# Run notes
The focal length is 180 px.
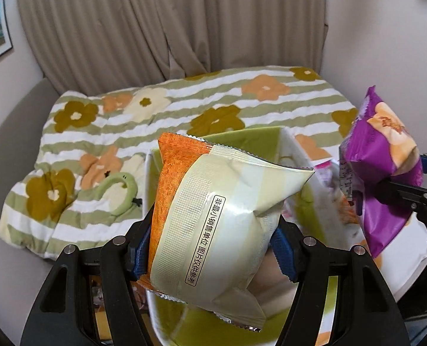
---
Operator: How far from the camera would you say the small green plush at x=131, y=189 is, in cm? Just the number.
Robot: 60.3
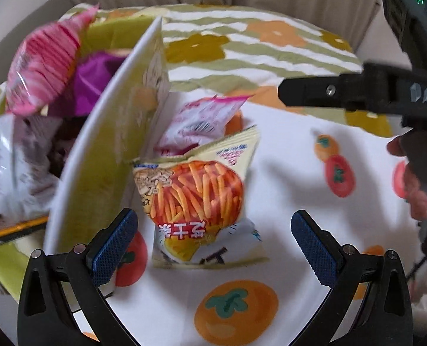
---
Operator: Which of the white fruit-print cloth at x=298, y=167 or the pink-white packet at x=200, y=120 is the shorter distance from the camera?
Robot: pink-white packet
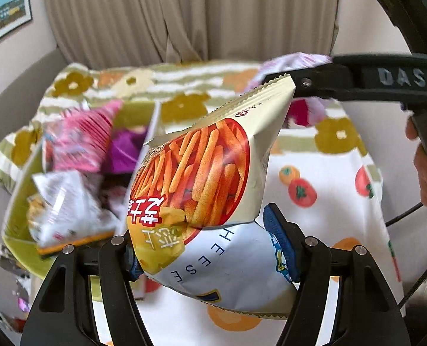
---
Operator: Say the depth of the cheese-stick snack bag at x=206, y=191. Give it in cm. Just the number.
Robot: 6.6
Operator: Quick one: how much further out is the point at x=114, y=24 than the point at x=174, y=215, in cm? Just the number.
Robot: 77.1
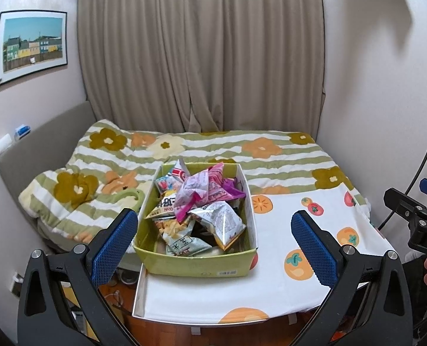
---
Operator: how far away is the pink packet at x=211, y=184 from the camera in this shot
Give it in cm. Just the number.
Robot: 41.8
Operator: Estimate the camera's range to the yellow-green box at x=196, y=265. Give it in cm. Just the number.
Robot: 32.6
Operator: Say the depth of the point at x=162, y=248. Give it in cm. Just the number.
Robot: 43.6
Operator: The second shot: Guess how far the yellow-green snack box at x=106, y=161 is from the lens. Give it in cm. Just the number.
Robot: 12.8
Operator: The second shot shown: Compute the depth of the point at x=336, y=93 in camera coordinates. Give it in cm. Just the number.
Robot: 7.2
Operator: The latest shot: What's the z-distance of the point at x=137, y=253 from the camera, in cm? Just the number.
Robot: 31.9
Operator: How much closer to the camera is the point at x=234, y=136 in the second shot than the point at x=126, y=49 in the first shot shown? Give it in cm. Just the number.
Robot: 78.3
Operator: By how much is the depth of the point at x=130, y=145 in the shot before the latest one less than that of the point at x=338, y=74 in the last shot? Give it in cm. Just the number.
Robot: 74.7
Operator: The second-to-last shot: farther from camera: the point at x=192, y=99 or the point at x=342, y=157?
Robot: point at x=192, y=99
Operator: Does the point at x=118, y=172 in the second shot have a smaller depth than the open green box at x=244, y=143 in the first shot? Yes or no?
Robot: yes
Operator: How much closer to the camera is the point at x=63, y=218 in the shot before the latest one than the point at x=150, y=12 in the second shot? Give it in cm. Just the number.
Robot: 50.5
